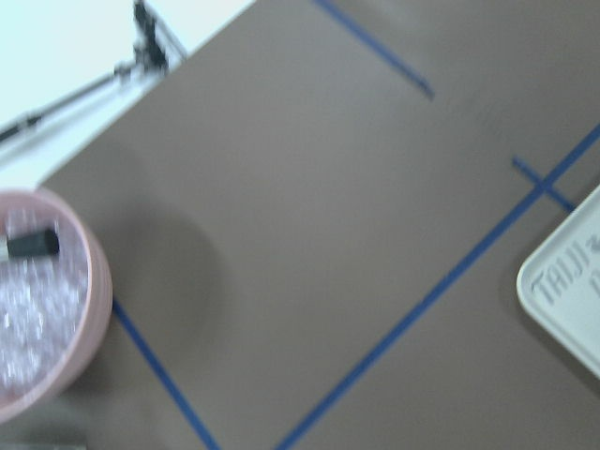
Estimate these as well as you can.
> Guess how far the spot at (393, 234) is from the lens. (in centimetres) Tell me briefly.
Roughly 46 cm from the viewpoint.
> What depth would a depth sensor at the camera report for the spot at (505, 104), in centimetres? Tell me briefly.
Roughly 49 cm.
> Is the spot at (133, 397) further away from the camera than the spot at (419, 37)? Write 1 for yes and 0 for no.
0
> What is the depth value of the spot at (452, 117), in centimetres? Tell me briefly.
50 cm from the camera.
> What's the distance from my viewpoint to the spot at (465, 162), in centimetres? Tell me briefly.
Around 47 cm.
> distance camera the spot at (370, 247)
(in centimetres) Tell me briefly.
Maybe 46 cm.
